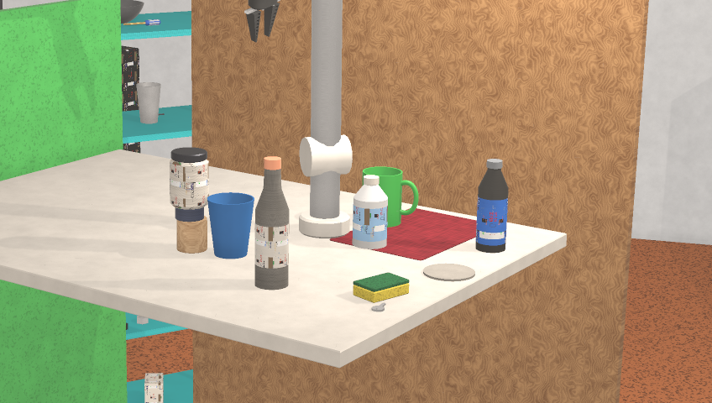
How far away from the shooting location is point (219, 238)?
282.8 centimetres

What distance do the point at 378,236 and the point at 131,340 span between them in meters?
2.35

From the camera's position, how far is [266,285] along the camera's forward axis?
104.97 inches

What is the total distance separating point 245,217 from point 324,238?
216mm

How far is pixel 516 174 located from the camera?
343.8 centimetres

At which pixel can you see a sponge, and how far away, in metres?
(380,287), 2.614 metres

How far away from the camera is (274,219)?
2635mm

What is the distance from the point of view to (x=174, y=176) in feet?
9.27

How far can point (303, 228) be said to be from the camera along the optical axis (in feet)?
9.81

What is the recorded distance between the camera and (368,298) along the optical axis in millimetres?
2619

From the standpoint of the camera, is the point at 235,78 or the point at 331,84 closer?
the point at 331,84

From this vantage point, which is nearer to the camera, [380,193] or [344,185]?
[380,193]

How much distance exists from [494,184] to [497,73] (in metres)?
0.59

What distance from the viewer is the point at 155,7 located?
6638 millimetres

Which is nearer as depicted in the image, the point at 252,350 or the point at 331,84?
the point at 331,84

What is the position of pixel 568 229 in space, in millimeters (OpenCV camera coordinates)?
(477, 63, 3395)

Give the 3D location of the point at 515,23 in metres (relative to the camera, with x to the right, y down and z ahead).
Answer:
(0.353, -0.396, 3.361)

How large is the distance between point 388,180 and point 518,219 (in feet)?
1.73
